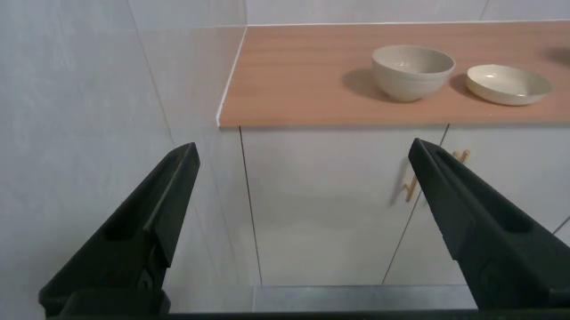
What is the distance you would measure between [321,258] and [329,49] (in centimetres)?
58.7

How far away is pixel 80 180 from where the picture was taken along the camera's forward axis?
16.0 cm

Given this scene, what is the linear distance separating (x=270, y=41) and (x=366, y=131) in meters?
0.46

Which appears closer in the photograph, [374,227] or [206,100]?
[206,100]

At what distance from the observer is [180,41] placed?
30.1 cm

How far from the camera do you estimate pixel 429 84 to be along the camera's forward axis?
0.49m

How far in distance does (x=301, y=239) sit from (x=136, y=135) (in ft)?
1.97

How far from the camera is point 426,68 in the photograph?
578 mm

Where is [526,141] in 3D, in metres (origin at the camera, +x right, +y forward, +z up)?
(0.461, 0.539, 0.039)

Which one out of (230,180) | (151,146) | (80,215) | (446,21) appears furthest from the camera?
(446,21)

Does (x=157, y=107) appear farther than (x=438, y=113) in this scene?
No

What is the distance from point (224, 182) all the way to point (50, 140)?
0.38 metres

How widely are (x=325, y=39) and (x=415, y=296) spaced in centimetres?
90.2

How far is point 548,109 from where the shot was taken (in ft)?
1.69

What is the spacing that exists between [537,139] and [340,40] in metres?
0.54

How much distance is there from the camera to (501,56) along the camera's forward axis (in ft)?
2.46

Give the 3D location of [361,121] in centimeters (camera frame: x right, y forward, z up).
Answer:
(13.2, 49.0, 7.0)

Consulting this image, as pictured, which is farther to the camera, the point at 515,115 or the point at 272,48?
the point at 272,48

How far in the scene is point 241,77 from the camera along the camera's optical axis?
0.62 meters

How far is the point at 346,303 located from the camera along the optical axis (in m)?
0.99

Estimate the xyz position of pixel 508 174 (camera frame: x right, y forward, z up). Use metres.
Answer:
(0.470, 0.596, -0.026)

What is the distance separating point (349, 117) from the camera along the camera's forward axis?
19.20 inches

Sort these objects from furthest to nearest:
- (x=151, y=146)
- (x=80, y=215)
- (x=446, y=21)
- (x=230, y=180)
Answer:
1. (x=446, y=21)
2. (x=230, y=180)
3. (x=151, y=146)
4. (x=80, y=215)
